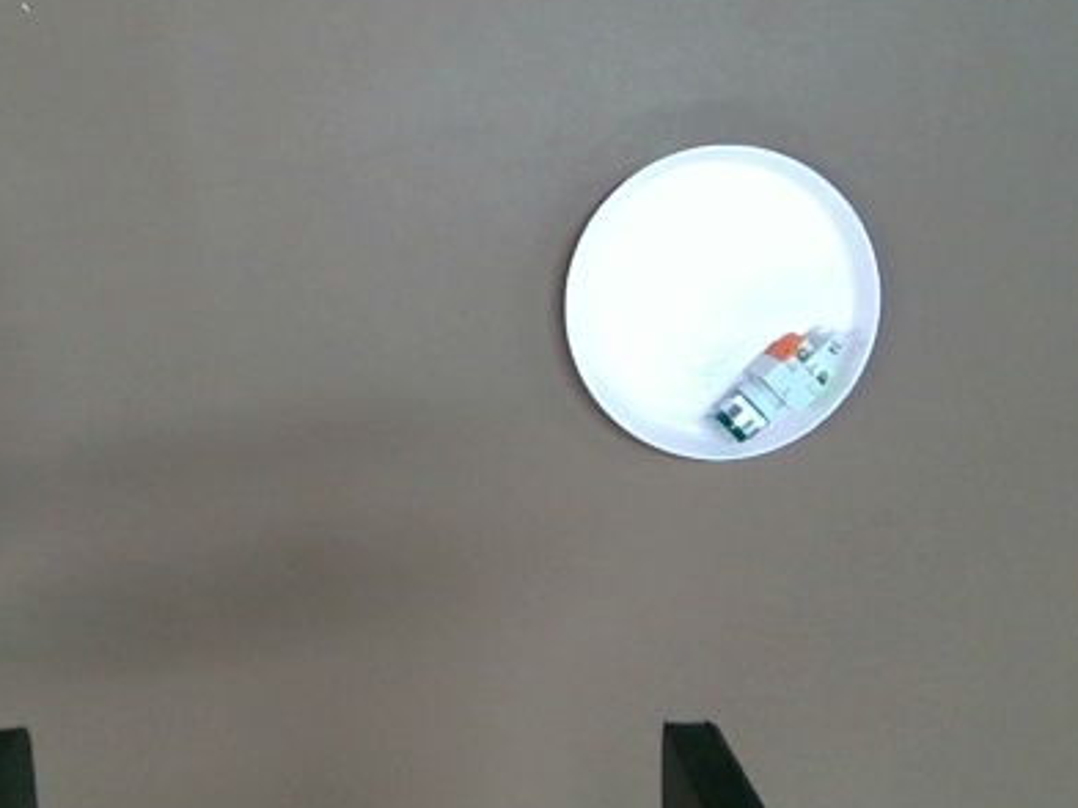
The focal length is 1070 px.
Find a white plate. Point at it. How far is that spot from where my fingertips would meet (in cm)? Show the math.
Where the fingertips would meet: pixel (348, 745), depth ~ 16.4 cm
White plate: pixel (727, 245), depth ~ 62.7 cm
Ahead = object depth - fingertip depth = 62.7 - 16.4 = 46.3 cm
Right of the fingertips ~ 19.2 cm
Down from the fingertips ~ -12.6 cm
Distance = sqrt(ahead**2 + right**2 + down**2) = sqrt(46.3**2 + 19.2**2 + (-12.6)**2) = 51.7 cm
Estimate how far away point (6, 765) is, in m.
0.14
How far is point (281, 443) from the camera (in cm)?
65.0
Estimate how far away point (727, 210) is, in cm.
62.4
